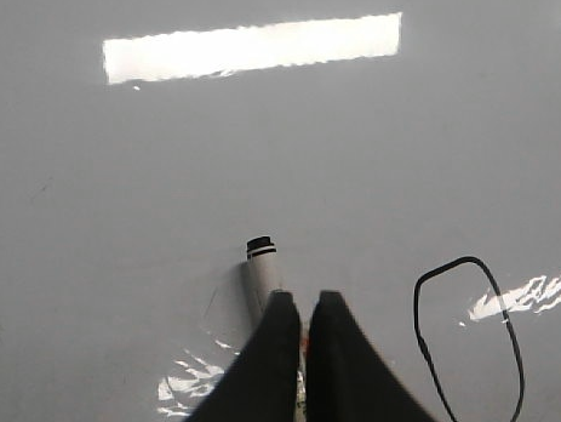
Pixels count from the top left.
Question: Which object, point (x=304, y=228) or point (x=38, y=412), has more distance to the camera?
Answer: point (x=304, y=228)

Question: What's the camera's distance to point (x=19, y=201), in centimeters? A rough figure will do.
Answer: 30

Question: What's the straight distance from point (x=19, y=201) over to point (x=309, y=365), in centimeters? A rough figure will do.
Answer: 24

